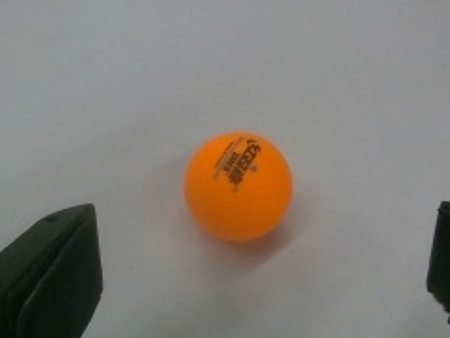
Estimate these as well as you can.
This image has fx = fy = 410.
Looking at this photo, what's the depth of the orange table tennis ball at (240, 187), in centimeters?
13.5 cm
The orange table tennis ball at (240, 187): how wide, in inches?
1.5 in
